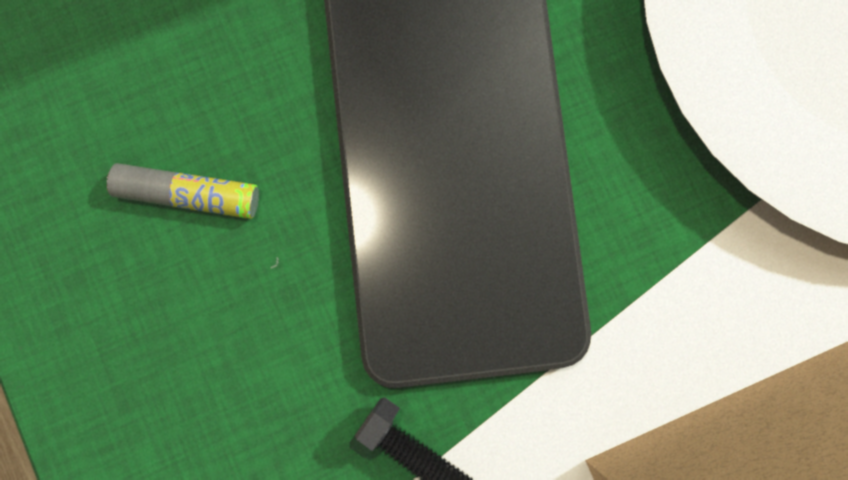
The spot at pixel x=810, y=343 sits 9.2 inches from the camera.
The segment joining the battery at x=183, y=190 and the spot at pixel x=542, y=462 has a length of 5.4 inches.
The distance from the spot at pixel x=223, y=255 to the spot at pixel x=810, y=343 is 7.3 inches.
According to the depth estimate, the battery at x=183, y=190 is 8.9 inches from the camera.
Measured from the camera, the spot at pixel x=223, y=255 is 9.3 inches away.
